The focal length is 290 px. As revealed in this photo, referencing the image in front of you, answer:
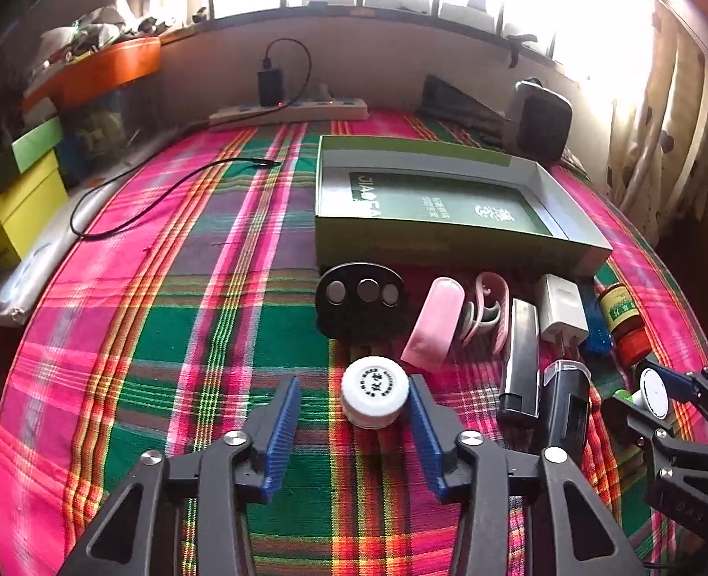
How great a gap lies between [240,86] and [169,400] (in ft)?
1.81

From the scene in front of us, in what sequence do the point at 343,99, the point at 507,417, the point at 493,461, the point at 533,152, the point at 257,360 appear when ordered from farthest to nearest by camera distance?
the point at 343,99
the point at 533,152
the point at 257,360
the point at 507,417
the point at 493,461

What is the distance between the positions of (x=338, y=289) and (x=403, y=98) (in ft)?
1.68

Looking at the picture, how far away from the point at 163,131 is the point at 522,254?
2.057ft

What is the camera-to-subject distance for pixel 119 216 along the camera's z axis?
21.8cm

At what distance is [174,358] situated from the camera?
12.8 cm

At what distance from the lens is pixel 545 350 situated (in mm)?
142

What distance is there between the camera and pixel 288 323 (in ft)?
0.48

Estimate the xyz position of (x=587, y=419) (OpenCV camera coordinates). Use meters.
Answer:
(0.110, 0.059, 0.093)

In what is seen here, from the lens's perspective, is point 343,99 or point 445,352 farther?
point 343,99

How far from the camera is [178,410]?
0.11 metres

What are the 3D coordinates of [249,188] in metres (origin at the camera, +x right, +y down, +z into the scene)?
(-0.094, -0.091, 0.242)

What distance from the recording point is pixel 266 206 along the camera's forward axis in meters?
0.22

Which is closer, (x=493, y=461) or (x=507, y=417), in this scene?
(x=493, y=461)

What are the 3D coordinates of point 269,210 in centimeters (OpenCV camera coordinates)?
(-6.6, -6.1, 21.7)

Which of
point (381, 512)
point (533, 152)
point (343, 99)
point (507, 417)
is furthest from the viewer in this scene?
point (343, 99)

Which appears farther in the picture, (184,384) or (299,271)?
(299,271)

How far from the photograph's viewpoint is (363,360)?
0.12 metres

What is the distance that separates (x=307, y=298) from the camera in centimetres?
15.9

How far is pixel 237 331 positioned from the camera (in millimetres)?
142

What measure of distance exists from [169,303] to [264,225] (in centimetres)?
8.8

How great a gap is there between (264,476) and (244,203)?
0.703 ft

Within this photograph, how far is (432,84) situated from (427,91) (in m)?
0.02
